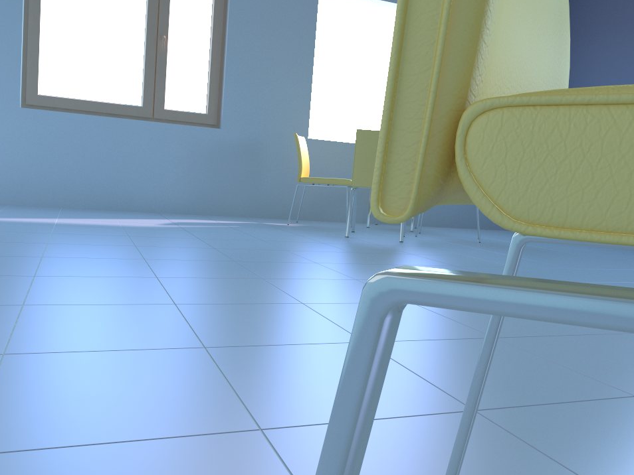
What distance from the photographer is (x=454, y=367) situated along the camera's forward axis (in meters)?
1.16

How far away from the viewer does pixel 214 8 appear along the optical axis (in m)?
4.72

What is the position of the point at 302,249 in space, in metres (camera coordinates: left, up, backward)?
(0.07, -0.06, -2.94)

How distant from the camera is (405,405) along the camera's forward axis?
36.7 inches

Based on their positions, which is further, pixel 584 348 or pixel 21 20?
pixel 21 20

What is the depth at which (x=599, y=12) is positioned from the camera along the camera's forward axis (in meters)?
5.30

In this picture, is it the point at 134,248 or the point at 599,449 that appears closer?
the point at 599,449

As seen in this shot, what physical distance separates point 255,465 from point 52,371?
45 cm

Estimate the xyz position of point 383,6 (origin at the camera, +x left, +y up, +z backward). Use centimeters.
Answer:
(-61, 210, -535)

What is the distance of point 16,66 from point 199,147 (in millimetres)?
1408

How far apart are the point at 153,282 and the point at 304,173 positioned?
9.64 ft

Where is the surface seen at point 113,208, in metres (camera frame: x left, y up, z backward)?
(1.57, 0.22, -4.55)

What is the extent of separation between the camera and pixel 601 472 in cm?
76

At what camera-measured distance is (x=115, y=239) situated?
2756mm

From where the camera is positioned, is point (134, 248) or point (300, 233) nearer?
point (134, 248)

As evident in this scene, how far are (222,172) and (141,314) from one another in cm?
354

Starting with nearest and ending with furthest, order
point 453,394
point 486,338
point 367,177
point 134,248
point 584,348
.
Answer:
point 486,338, point 453,394, point 584,348, point 134,248, point 367,177

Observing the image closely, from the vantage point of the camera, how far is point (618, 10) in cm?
511

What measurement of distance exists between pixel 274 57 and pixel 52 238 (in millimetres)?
2837

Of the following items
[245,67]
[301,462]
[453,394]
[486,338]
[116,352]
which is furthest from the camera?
[245,67]

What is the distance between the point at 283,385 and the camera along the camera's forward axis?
0.98 metres

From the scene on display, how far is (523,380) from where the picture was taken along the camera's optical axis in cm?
111

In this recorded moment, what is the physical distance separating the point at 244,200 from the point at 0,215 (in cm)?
192
